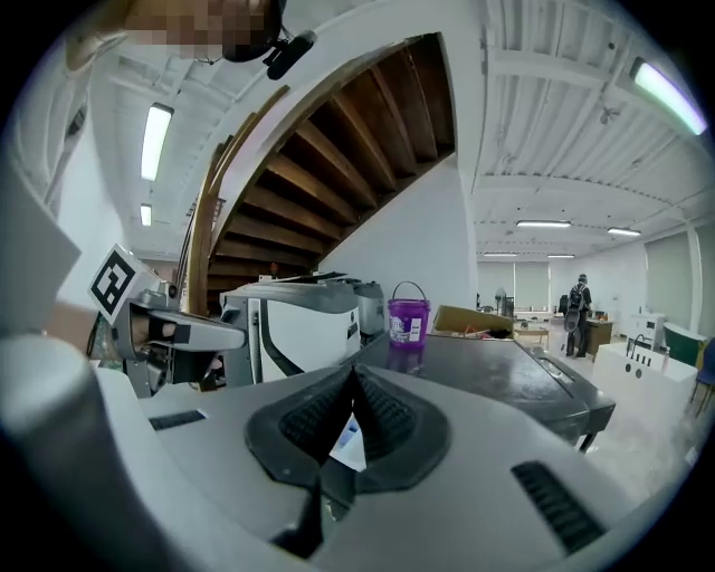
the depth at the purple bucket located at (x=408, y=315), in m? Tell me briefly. The z-distance from the camera to the purple bucket located at (x=408, y=315) is 0.575m.
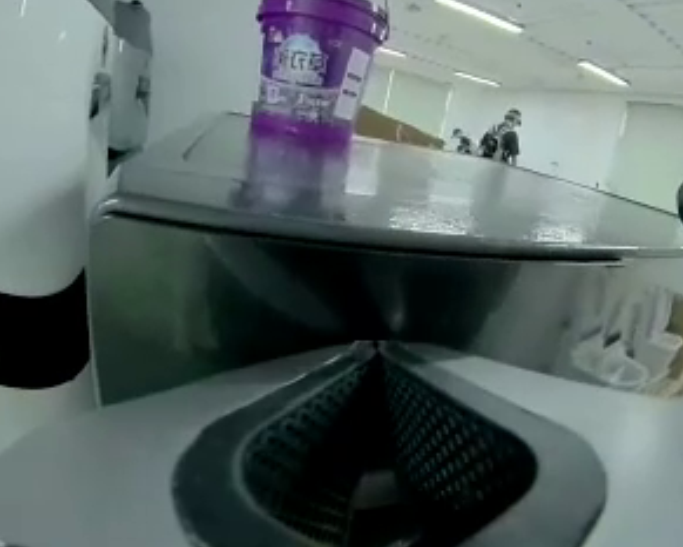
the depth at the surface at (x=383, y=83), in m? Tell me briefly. The z-distance from the camera to the surface at (x=383, y=83) is 6.163m.
